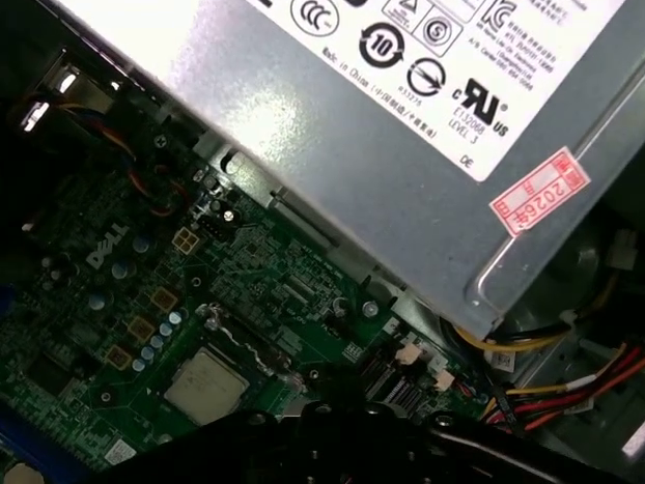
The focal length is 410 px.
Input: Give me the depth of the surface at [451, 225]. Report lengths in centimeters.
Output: 6 cm
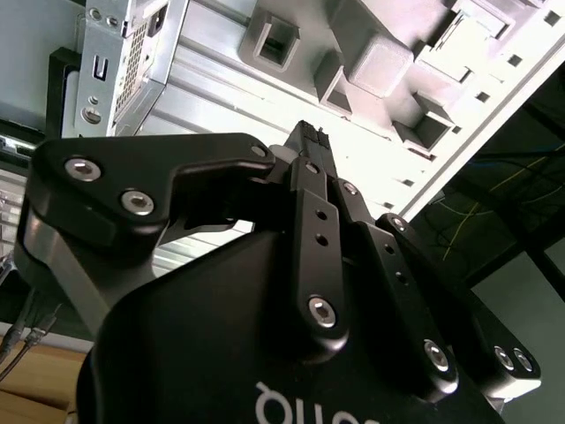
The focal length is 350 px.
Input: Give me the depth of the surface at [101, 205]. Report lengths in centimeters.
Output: 7 cm
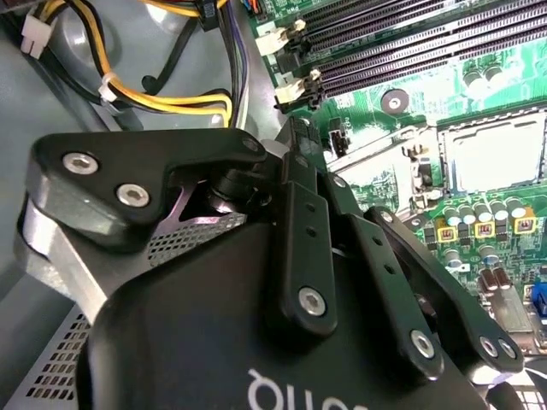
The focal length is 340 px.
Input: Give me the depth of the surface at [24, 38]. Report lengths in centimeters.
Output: 15 cm
